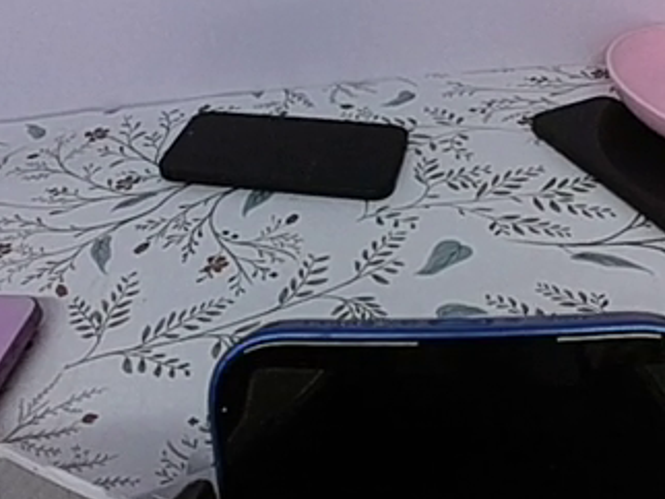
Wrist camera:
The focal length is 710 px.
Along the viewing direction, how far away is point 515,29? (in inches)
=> 19
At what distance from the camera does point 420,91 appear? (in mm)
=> 482
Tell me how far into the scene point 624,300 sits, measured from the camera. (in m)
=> 0.31
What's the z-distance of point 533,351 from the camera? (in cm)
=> 9
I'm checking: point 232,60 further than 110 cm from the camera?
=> No.
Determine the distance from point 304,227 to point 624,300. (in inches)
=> 7
